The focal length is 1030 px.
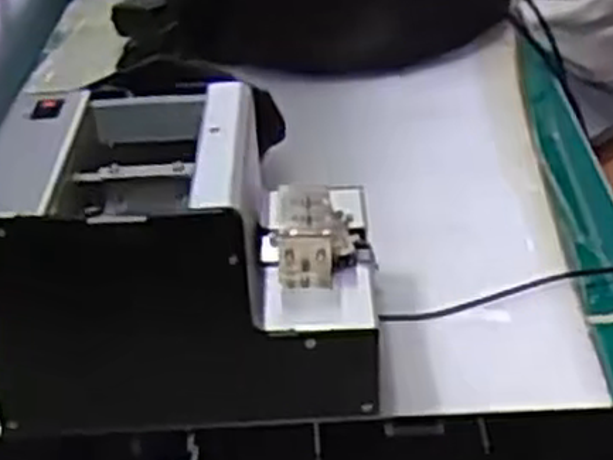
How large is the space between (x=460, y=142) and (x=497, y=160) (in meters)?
0.041

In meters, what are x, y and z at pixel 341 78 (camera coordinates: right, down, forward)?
(0.029, -0.124, 0.841)

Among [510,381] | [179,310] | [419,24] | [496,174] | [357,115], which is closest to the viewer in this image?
[179,310]

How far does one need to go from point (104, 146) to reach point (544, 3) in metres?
0.857

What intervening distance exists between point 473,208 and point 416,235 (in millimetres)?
44

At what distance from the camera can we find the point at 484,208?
665 mm

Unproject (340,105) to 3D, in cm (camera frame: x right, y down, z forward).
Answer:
(2.6, -9.7, 80.0)

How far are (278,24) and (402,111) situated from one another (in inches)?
5.80

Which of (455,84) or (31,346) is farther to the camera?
(455,84)

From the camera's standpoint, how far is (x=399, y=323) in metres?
0.572

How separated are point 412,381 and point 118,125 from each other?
208 millimetres

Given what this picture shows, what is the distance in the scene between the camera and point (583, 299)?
587mm

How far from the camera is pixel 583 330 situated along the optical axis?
1.867 feet

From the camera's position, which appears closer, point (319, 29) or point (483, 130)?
point (483, 130)

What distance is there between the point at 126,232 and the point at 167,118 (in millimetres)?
118

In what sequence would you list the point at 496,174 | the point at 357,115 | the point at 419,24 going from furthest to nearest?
the point at 419,24 → the point at 357,115 → the point at 496,174

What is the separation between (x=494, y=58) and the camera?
853mm

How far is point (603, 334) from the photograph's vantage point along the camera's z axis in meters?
0.571

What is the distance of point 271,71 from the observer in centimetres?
85.7

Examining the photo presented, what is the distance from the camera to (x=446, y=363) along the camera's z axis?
1.850ft

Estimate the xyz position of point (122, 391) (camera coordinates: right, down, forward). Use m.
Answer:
(-0.086, 0.075, 0.475)

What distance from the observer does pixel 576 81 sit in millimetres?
1295

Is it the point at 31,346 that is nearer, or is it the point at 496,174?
the point at 31,346
